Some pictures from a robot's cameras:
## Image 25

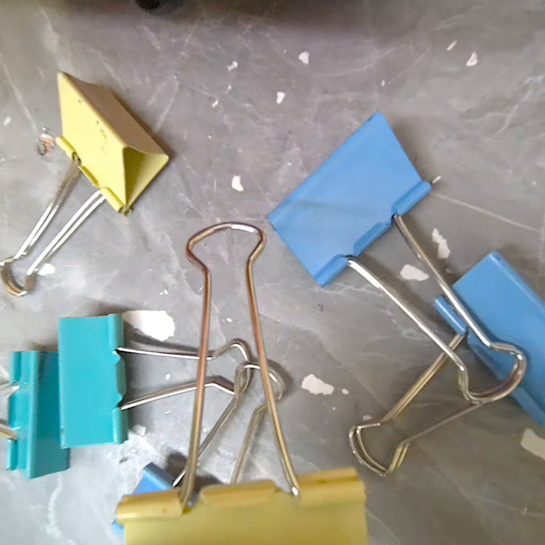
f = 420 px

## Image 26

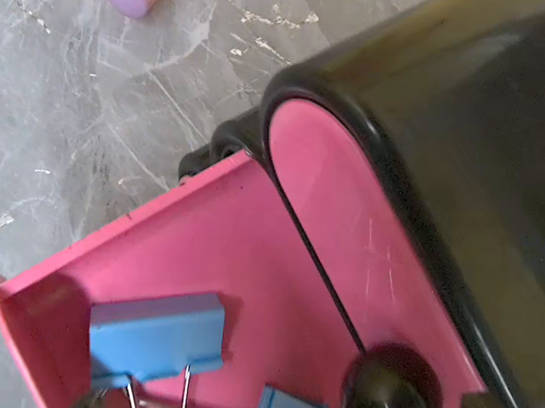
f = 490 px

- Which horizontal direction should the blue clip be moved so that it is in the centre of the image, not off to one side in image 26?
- Right
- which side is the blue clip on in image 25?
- Right
